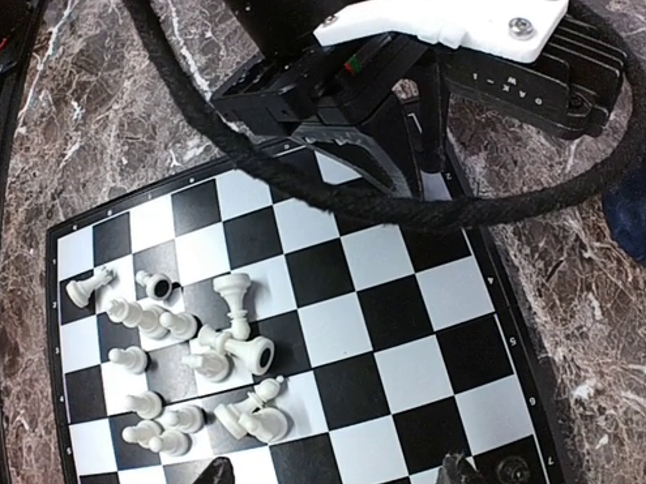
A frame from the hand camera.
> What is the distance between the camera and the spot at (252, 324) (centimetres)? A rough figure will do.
23 cm
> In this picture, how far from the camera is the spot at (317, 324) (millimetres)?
225 mm
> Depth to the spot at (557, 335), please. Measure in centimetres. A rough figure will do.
21 cm
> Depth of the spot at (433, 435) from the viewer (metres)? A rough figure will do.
0.19 m
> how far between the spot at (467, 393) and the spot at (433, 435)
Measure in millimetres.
26 mm
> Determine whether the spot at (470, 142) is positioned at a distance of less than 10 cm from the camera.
no
